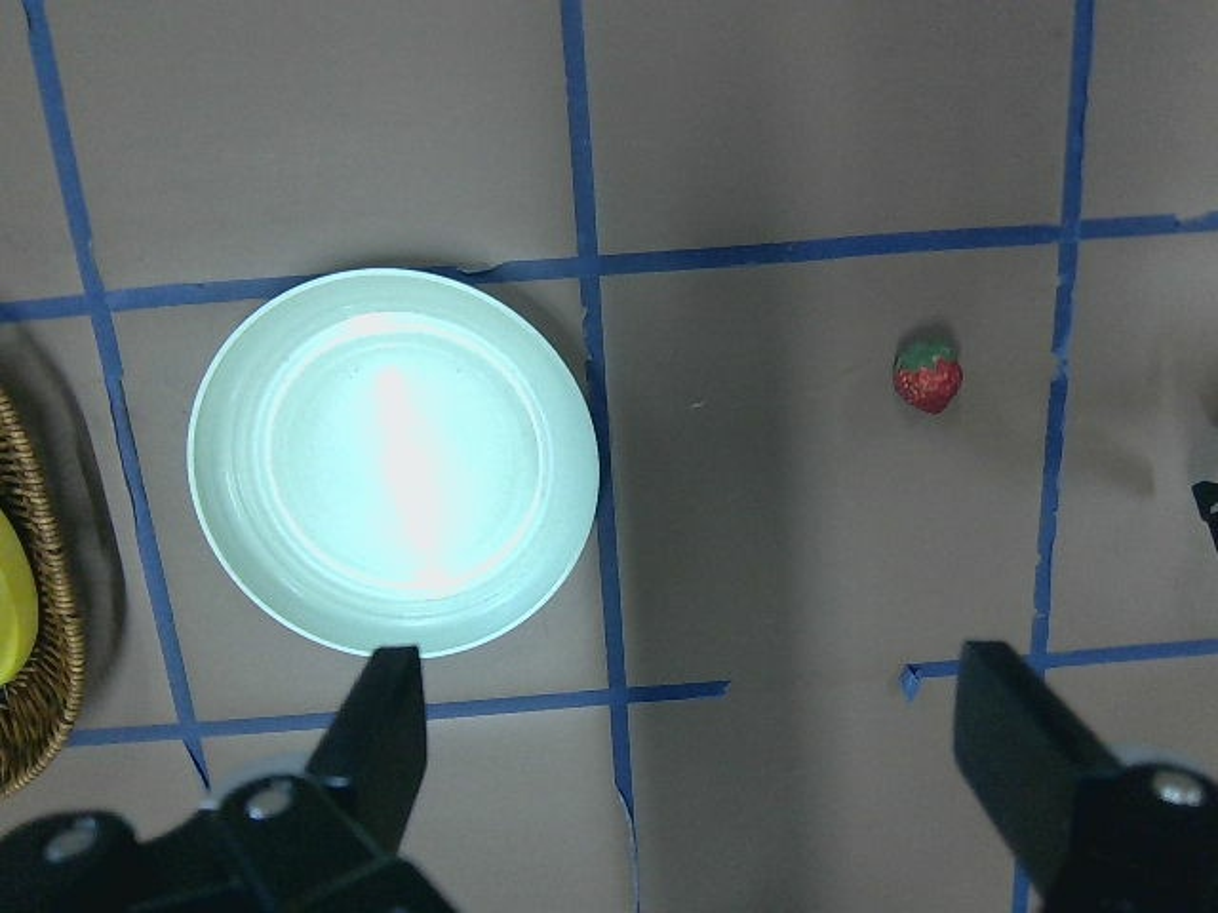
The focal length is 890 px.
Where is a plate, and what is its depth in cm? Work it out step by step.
Location: (394, 466)
Opposite edges: (188, 456), (597, 467)
Span in the image = √((597 - 188)² + (467 - 456)²) = 409 px
Real span ≈ 19.7 cm
Depth = focal length · real span / span in the image = 890 · 19.7 / 409 = 42.9 cm
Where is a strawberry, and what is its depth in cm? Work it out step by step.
Location: (927, 375)
Opposite edges: (893, 378), (962, 378)
Span in the image = 962 - 893 = 69 px
Real span ≈ 3.2 cm
Depth = focal length · real span / span in the image = 890 · 3.2 / 69 = 41.3 cm
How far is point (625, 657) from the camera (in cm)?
49.2
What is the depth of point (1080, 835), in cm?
10.6
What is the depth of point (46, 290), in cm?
42.6
